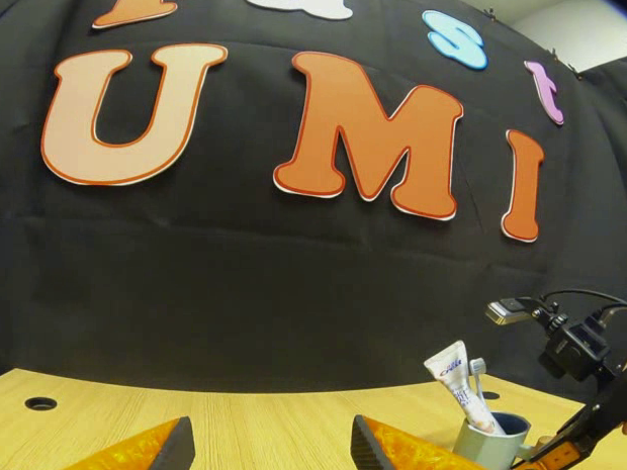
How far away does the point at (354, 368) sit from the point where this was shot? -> 58.3 cm
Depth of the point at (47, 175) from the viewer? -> 38.0 cm
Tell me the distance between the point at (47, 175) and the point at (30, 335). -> 31.5 cm
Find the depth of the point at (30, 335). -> 37.5 cm
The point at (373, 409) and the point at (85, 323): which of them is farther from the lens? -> The point at (373, 409)
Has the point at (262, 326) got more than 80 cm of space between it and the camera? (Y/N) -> N
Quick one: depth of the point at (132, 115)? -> 42.3 cm
